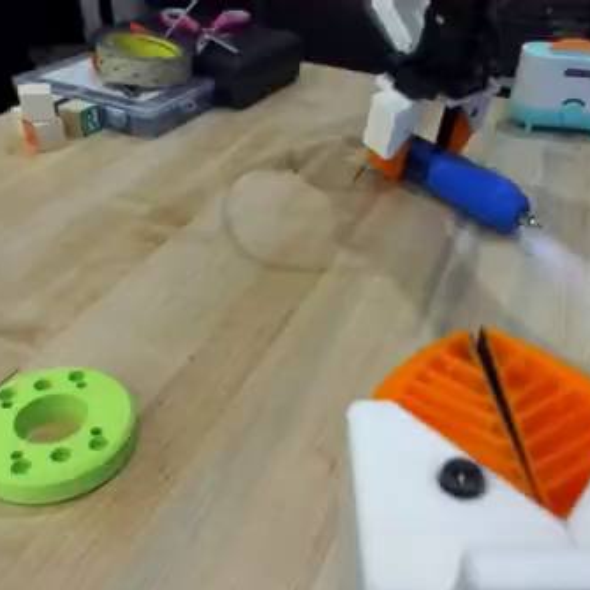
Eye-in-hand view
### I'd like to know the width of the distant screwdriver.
1.7 inches

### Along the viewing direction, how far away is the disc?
14.4 inches

